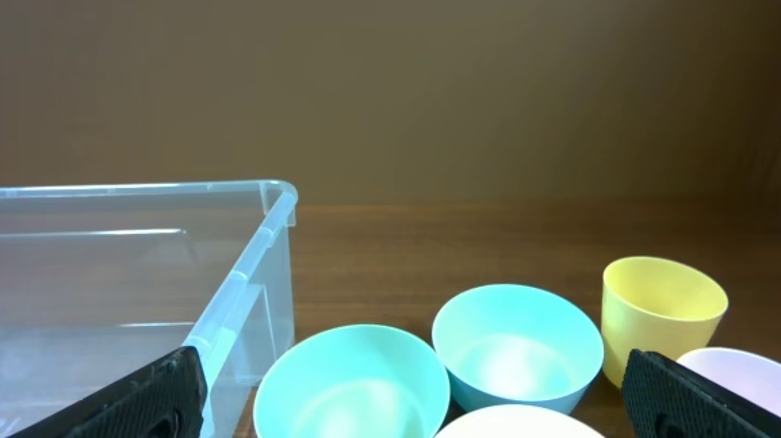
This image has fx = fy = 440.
(1) How far forward must the end effector still travel before its fingertips draw level with the blue bowl at (517, 341)? A rough figure will do. Write numbers in words.
Solution: Two hundred eighteen millimetres
(2) fingertips—the pink cup at (758, 379) distance? A rough figure will do. Write numbers in words.
Solution: Two hundred forty-one millimetres
(3) Where's the mint-green bowl at (352, 399) relative to the claw, left or right?
Solution: Left
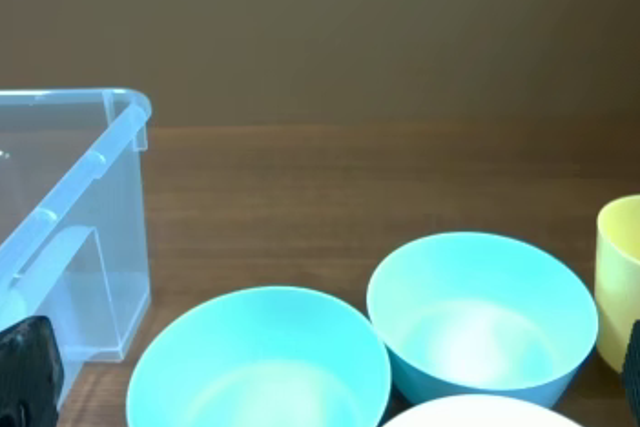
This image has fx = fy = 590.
(4) How far forward must the end effector still travel before its fingertips draw level with the blue bowl at (259, 385)? A rough figure will do. Write numbers in words.
Solution: One hundred fifty-nine millimetres
(5) Where's the blue bowl at (259, 385) relative to the claw, left or right?
Solution: Left
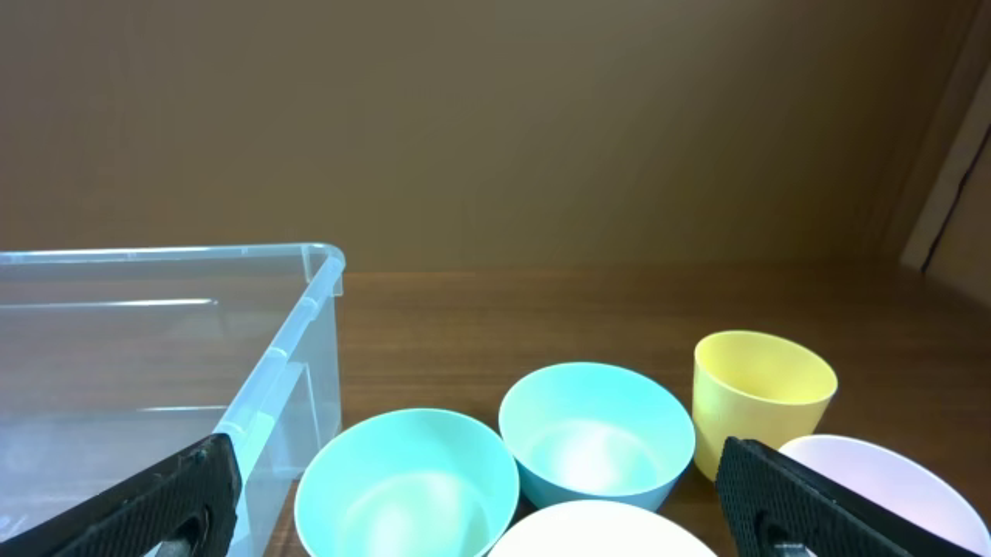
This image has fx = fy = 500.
(6) How far forward must the end effector still travel before its fingertips draw level with the mint-green bowl at (408, 492)? A rough figure will do. Write numbers in words.
Solution: One hundred sixty millimetres
(7) Where's the blue bowl at (596, 427) relative to the claw, left or right?
Solution: Right
